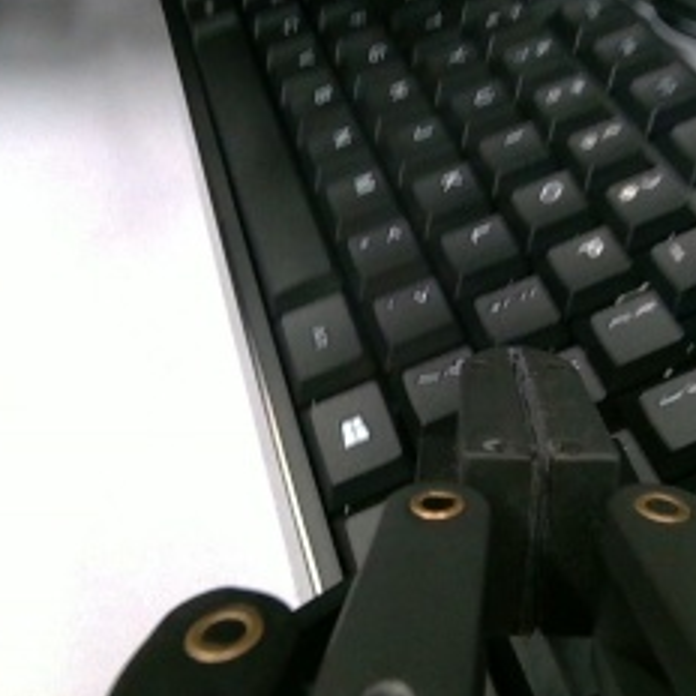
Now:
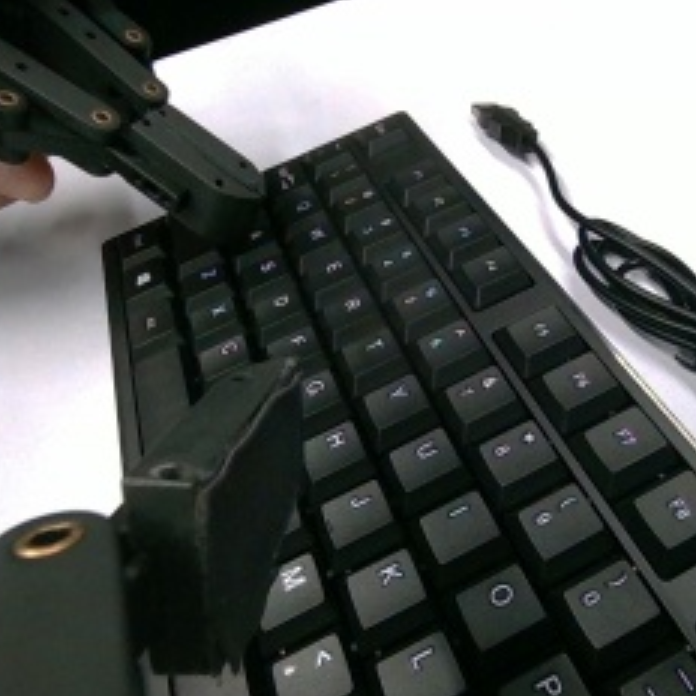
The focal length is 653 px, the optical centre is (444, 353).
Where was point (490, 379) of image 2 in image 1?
[543, 46]
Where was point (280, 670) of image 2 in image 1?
[354, 245]
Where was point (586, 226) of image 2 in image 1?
out of view
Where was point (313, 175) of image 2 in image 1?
out of view
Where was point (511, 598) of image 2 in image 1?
[559, 194]
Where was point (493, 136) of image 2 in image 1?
out of view
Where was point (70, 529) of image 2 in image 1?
on the gripper
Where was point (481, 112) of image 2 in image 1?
out of view
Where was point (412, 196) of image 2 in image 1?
out of view
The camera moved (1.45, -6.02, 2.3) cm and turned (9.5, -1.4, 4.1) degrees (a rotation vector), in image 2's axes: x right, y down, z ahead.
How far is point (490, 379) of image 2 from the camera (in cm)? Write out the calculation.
In image 1: (543, 46)
Lens distortion: small
Without the rotation = (543, 46) rotated by (-9.5, 1.4, -4.1) degrees = (536, 162)
Disparity in y = 162 - 379 = -217 px
Pixels from centre = 162 - 353 = -191 px
Depth = (focal length × move down - pixels from centre × move ahead) / disparity = (653 × (-6.02) - (-191) × 2.3) / (-217) = (-3931.06 - (-439.3)) / (-217) = -3491.76 / (-217) = 16.1 cm
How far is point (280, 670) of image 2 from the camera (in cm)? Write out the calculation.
In image 1: (354, 245)
Lens distortion: small
Without the rotation = (354, 245) rotated by (-9.5, 1.4, -4.1) degrees = (368, 360)
Disparity in y = 360 - 670 = -310 px
Pixels from centre = 360 - 353 = 7 px
Depth = (focal length × move down - pixels from centre × move ahead) / disparity = (653 × (-6.02) - 7 × 2.3) / (-310) = (-3931.06 - 16.1) / (-310) = -3947.16 / (-310) = 12.7 cm
